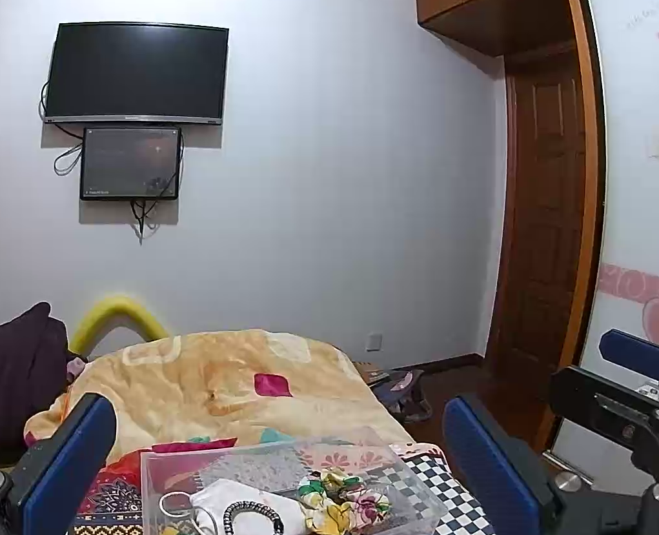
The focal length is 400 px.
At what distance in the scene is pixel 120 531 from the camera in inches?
11.62

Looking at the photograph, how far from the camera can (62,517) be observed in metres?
0.06

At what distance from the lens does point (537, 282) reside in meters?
2.08

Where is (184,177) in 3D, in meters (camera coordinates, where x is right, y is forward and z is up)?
(-0.586, 1.527, 0.378)

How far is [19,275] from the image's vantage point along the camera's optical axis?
1.25 metres

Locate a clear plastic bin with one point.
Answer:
(290, 519)

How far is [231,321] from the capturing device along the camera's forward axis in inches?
67.98

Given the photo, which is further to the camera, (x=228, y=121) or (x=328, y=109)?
(x=328, y=109)

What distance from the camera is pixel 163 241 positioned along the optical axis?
5.022 ft

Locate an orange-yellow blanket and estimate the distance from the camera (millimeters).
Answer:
(229, 377), 861 millimeters

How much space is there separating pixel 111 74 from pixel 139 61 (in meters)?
0.12

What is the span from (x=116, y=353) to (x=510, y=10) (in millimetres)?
2216

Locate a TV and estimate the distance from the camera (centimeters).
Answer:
(139, 72), 129.7 centimeters

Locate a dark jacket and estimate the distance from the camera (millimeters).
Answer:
(16,377), 657 millimeters

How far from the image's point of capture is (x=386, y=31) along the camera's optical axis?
185.2cm

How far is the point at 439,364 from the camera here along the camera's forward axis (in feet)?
7.82

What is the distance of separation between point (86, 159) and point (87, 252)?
0.38 meters

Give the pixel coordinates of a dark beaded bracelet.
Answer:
[253,523]

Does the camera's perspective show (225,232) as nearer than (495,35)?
Yes

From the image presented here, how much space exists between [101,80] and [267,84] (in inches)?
28.29

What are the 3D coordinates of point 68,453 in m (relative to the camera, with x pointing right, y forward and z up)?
(-0.062, 0.072, -0.045)
